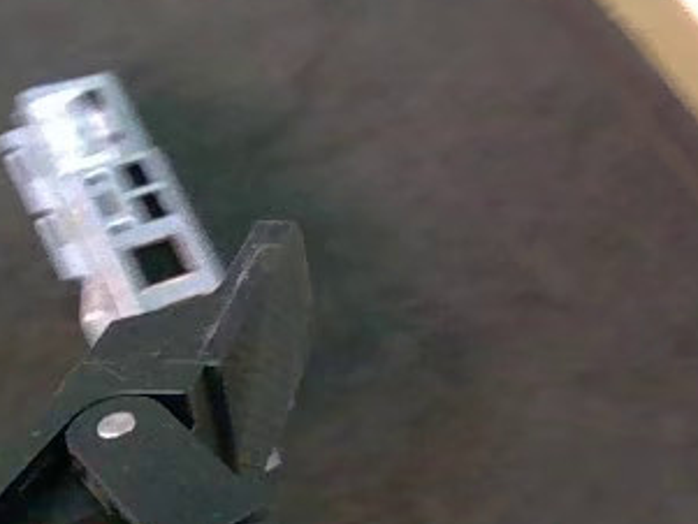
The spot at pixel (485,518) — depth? Roughly 32.1 cm
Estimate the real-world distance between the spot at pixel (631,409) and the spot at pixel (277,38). Roughly 18.9 cm
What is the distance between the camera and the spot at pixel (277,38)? Roughly 38.6 cm
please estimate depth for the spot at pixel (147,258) Roughly 31.5 cm
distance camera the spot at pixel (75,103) Roughly 33.0 cm
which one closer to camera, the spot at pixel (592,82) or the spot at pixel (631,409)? The spot at pixel (631,409)
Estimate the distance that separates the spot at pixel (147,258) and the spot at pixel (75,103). Roughly 5.6 cm
